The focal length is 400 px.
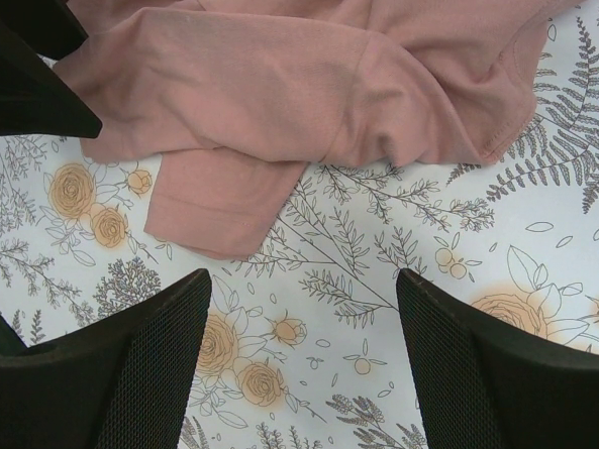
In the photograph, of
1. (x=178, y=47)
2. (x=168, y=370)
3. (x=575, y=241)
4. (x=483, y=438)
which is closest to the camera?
(x=483, y=438)

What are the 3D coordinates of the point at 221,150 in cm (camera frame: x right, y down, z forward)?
(-4.7, -4.5, 24.3)

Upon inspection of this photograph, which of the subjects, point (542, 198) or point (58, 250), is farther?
point (58, 250)

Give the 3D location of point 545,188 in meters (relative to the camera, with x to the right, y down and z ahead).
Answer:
(0.126, -0.019, 0.199)

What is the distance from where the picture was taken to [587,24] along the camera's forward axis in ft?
0.636

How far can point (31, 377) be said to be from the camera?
0.055 m

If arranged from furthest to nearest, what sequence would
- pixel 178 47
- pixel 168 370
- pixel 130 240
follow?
pixel 130 240, pixel 178 47, pixel 168 370

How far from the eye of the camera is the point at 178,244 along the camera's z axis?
24.4 centimetres

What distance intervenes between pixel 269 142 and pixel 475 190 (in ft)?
0.371

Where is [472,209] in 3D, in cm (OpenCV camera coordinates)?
(9.2, -0.8, 20.9)

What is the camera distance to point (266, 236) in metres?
0.241

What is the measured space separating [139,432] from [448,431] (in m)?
0.072

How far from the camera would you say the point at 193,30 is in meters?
0.217

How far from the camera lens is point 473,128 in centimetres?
19.7

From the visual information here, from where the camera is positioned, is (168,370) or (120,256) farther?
(120,256)

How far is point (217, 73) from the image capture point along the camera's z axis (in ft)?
0.730

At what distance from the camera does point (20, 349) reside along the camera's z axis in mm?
295

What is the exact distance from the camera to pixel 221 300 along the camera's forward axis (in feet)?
0.818

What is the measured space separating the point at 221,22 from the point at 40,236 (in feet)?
0.671

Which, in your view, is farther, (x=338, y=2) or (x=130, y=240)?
(x=130, y=240)

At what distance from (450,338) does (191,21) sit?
0.679ft

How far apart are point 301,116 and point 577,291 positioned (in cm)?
16.5

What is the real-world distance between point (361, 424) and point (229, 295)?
0.355 feet
